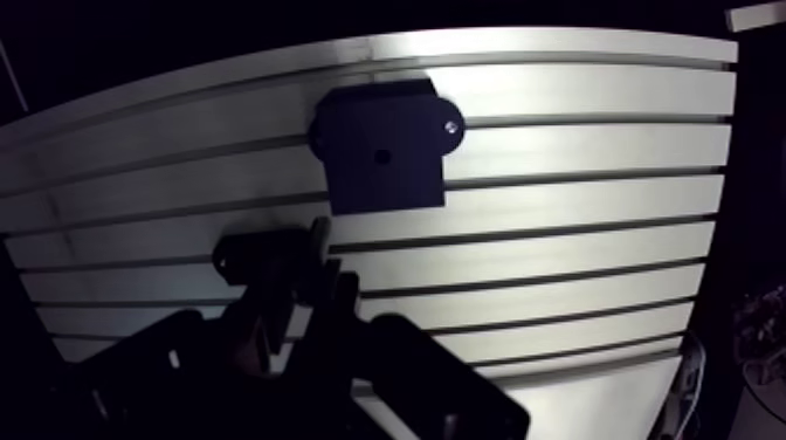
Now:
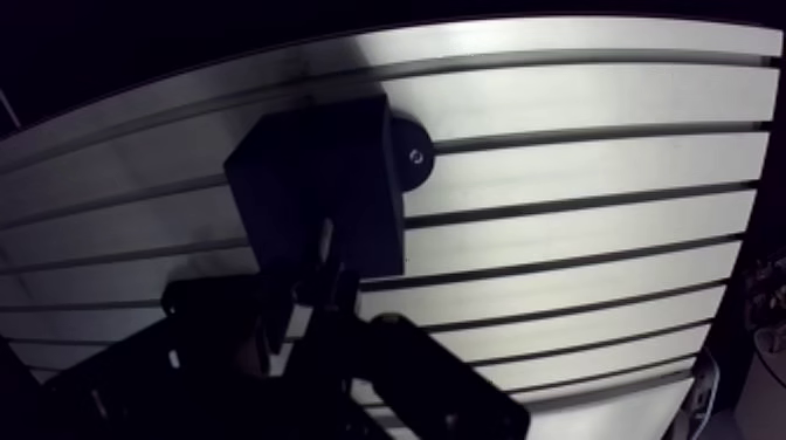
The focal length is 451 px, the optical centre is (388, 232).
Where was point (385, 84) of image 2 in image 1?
[430, 71]
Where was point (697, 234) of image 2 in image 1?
[676, 212]
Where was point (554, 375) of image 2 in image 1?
[556, 343]
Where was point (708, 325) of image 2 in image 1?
[691, 304]
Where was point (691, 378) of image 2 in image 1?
[679, 357]
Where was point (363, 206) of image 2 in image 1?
[420, 146]
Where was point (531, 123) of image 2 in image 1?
[540, 107]
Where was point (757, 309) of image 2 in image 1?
[746, 342]
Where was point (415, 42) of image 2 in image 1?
[455, 40]
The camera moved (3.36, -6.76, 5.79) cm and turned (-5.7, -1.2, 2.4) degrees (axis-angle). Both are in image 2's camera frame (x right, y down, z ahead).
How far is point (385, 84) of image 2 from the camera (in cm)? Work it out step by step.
Match in image 1: (430, 71)
Lens distortion: too large to triangulate
Estimated depth ≈ 24.2 cm
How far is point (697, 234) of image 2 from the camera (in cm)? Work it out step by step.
Match in image 1: (676, 212)
Lens distortion: too large to triangulate
Estimated depth ≈ 29.2 cm
